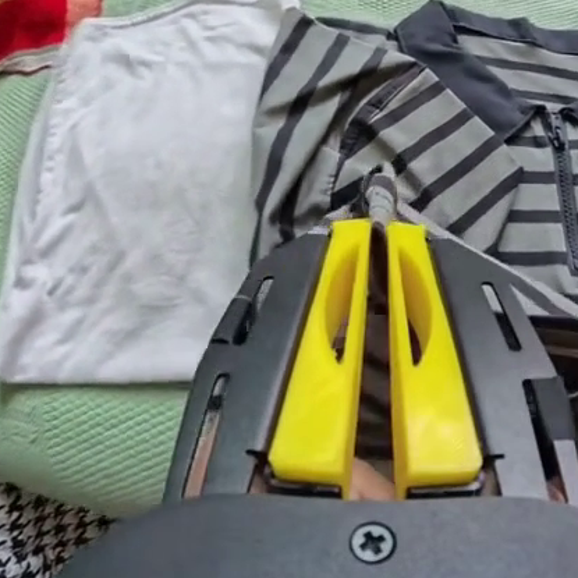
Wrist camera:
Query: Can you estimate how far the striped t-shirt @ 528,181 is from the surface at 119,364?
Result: Somewhere around 391 mm.
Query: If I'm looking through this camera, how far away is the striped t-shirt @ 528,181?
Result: The depth is 297 mm.
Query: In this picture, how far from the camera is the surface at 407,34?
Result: 329 mm.
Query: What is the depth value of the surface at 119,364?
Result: The surface at 119,364 sits about 319 mm away.
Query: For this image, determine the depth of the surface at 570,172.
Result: I'd estimate 292 mm.
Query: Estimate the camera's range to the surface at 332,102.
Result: About 305 mm.
